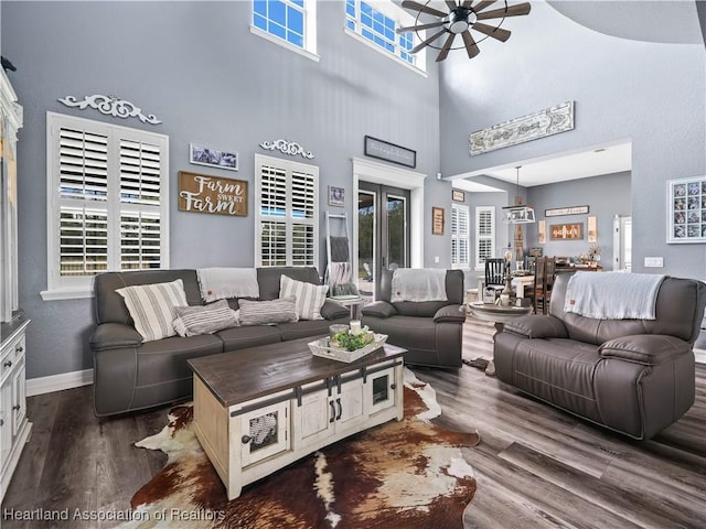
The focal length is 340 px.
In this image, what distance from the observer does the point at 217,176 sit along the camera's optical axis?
12.4 feet

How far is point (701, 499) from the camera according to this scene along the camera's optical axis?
1596 millimetres

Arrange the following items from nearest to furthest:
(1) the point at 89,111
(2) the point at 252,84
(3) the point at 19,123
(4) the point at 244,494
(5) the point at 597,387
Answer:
(4) the point at 244,494 < (5) the point at 597,387 < (3) the point at 19,123 < (1) the point at 89,111 < (2) the point at 252,84

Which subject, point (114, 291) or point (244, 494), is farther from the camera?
point (114, 291)

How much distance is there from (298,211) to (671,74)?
4.51 m

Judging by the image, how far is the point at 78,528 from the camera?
4.69 feet

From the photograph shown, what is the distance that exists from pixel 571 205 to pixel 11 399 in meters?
10.1

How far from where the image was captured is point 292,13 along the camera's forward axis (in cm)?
455

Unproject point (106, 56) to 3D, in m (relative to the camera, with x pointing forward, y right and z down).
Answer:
(3.16, -2.27, -1.92)

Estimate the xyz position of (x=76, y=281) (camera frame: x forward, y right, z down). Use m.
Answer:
(3.03, -2.44, 0.15)

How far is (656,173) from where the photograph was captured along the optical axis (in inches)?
157

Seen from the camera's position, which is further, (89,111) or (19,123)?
(89,111)

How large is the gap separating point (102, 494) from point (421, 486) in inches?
60.3

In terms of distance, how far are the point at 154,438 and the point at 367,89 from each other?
16.4ft

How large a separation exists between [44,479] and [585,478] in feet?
8.98

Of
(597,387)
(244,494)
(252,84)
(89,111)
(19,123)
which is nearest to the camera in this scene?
(244,494)

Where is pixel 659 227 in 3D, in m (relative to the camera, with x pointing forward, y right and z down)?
(4.01, 3.58, -0.43)

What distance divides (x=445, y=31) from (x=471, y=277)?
20.2 ft

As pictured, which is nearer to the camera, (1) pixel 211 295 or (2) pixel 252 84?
(1) pixel 211 295

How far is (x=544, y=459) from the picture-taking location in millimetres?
1910

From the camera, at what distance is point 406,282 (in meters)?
3.96

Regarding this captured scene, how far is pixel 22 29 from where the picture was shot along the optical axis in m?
2.82

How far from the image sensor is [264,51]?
4.13m
